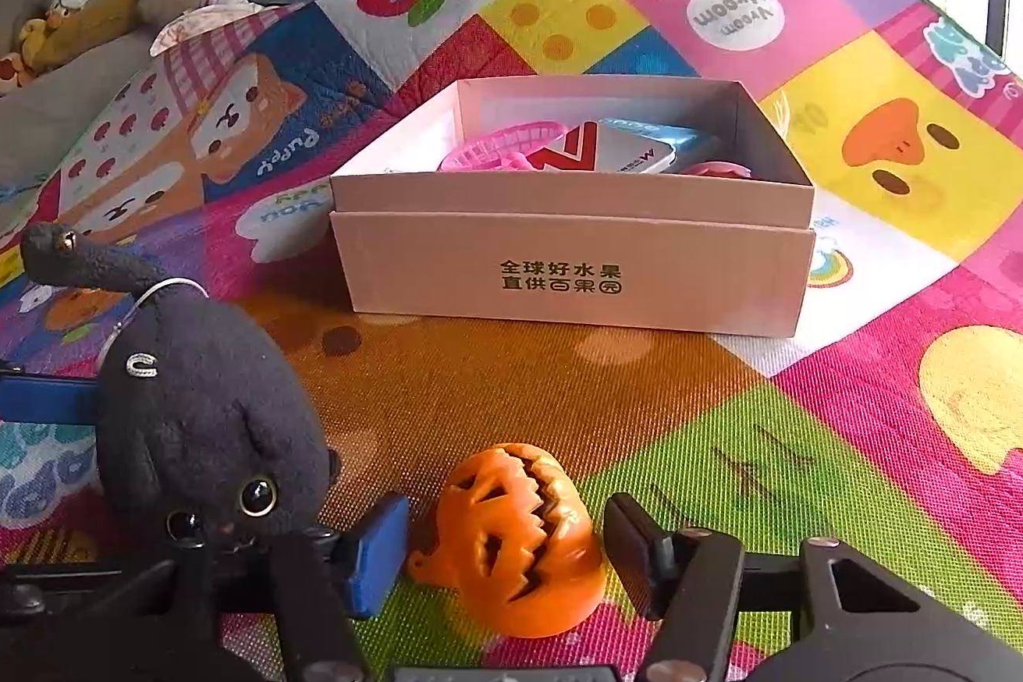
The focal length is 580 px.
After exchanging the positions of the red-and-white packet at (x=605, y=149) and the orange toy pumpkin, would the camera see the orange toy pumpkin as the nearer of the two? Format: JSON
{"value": "no"}
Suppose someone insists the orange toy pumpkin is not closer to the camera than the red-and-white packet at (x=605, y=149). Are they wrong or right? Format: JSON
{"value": "wrong"}
